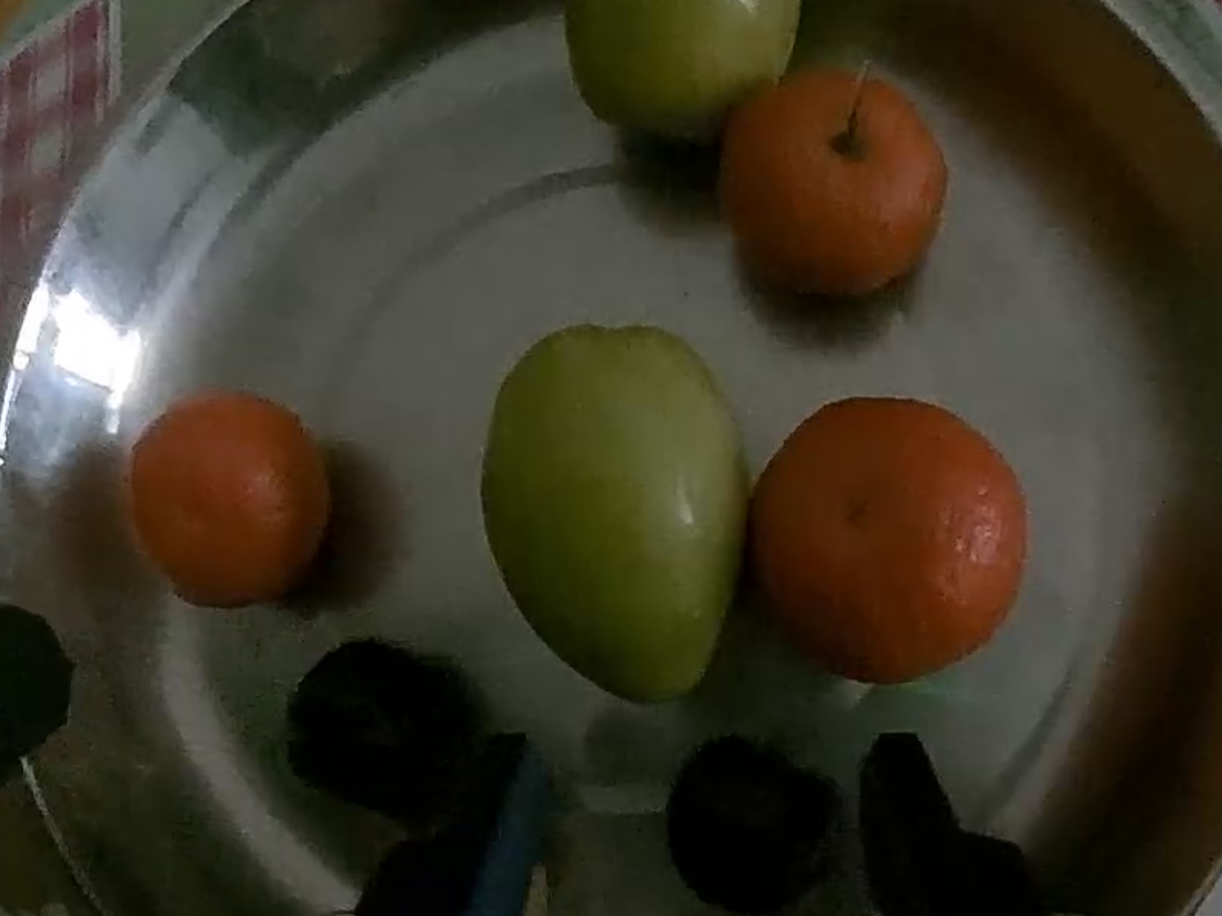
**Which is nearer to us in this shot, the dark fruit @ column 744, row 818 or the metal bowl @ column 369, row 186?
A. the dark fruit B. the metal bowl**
A

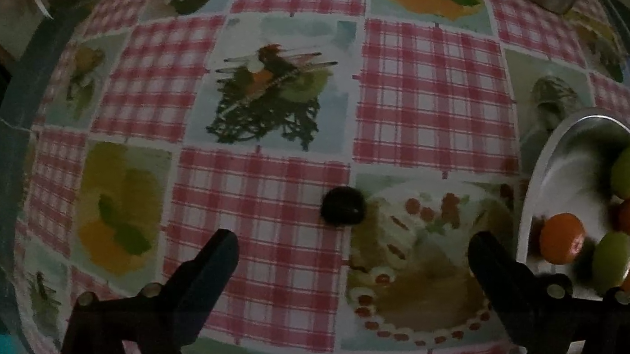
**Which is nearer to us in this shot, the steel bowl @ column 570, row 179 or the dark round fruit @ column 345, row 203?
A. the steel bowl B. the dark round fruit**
B

